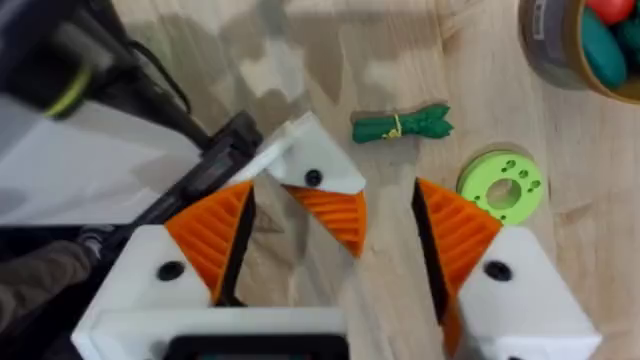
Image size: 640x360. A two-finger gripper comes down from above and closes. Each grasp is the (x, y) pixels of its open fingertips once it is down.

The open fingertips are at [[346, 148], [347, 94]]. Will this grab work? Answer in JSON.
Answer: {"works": false, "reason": "off_balance"}

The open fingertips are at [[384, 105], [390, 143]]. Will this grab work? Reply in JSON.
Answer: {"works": true}

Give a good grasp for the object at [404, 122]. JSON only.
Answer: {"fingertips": [[397, 142], [399, 102]]}

